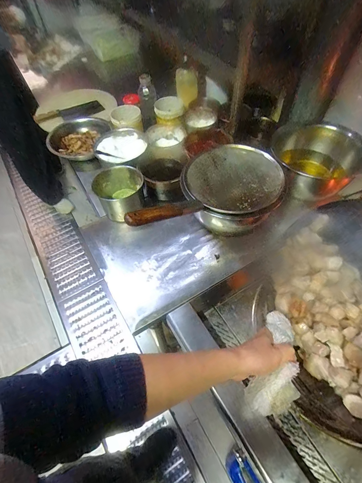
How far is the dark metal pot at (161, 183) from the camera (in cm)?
92.6
